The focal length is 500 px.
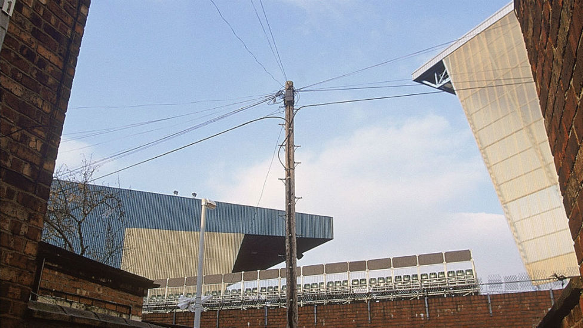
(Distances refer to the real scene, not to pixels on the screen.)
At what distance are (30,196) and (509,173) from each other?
34.6m

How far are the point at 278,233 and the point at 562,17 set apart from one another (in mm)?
35422

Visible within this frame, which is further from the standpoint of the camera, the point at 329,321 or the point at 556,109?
the point at 329,321

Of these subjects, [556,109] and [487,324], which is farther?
[487,324]

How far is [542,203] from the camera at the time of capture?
31.6 m

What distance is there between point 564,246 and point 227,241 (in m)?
22.2

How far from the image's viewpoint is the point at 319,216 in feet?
128

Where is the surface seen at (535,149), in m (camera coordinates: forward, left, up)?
(31.98, -15.73, 0.92)

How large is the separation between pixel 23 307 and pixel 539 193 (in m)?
33.6

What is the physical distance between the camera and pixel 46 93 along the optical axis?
12.1ft

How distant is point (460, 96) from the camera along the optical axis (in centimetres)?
3766

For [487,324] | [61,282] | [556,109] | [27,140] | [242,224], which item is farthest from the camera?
[242,224]

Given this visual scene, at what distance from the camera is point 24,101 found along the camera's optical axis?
3.48m

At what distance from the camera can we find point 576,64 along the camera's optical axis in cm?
203

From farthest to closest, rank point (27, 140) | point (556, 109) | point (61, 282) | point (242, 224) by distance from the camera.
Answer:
1. point (242, 224)
2. point (61, 282)
3. point (27, 140)
4. point (556, 109)

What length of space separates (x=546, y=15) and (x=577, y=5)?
627mm

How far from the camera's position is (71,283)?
9609mm

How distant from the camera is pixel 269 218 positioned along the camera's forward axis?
37.7 meters

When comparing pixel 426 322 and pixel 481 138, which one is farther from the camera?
pixel 481 138

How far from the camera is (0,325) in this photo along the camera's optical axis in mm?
3021

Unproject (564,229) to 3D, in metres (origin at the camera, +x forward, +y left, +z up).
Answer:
(30.33, -16.71, -3.98)

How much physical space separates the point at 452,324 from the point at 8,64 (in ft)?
57.1

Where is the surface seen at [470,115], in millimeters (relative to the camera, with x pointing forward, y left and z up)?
(36438, -13184, 3597)
